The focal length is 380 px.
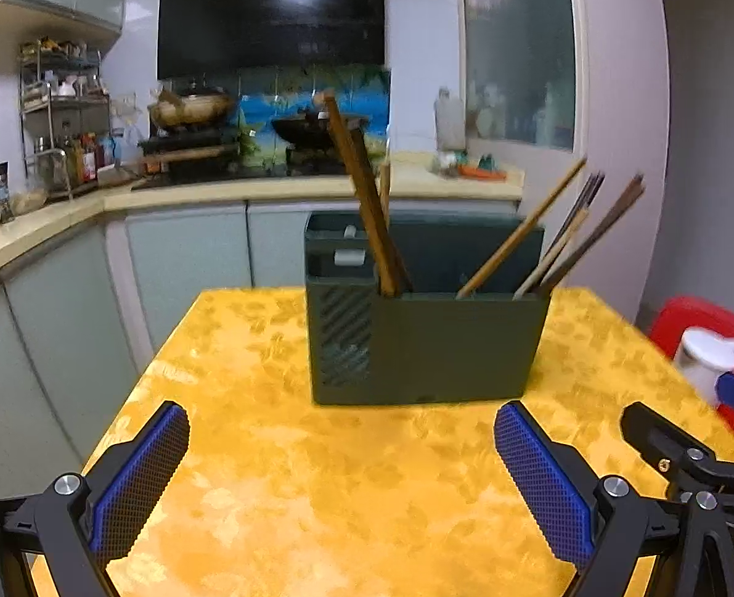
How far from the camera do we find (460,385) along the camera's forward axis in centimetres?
33.6

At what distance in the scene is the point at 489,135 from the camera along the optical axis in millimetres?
1192

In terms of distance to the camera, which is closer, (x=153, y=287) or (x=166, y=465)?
(x=166, y=465)

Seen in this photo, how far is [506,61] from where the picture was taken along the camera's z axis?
0.97 metres

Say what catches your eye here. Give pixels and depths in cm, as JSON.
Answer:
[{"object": "dark green boxy plastic holder", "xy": [457, 348], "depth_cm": 31.7}, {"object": "glossy yellow tablecloth", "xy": [340, 539], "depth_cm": 21.5}]

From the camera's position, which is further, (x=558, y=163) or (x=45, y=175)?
(x=45, y=175)

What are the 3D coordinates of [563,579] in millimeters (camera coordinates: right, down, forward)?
(134, 183, 174)

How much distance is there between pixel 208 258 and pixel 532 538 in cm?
98.1

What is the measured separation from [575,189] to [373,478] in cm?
76.9

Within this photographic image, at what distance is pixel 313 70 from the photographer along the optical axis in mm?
1267

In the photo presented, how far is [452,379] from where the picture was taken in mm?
332

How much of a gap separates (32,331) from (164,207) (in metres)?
0.48

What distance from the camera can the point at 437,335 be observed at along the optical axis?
30.9cm

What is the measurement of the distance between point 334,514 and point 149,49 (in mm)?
1691

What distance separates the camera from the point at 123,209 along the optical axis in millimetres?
881

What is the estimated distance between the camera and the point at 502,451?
10.5cm

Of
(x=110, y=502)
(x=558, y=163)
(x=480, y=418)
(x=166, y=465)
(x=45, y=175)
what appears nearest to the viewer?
(x=110, y=502)

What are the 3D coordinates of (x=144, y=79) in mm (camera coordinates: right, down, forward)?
(-888, -903, 1166)
